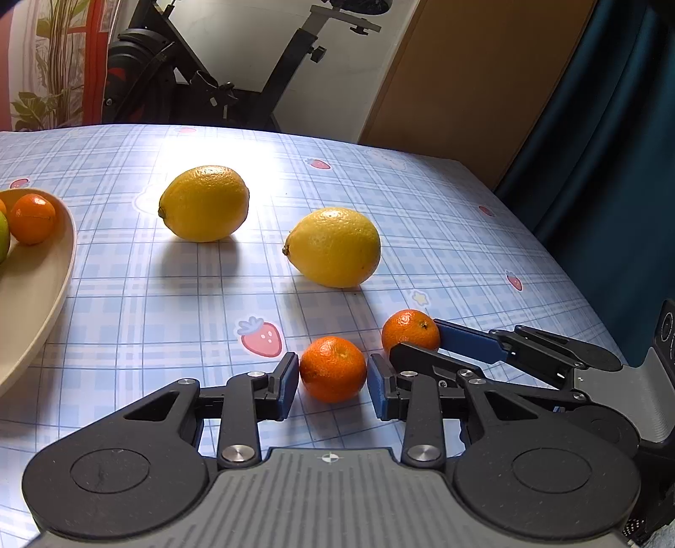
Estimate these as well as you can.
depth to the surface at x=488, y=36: 38.5 cm
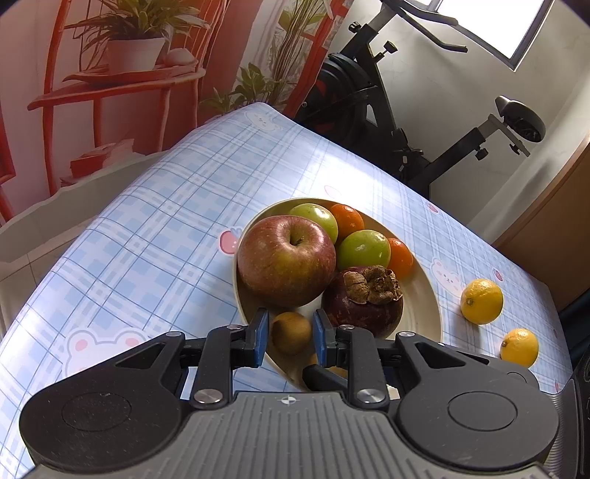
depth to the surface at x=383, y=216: 34.2 cm
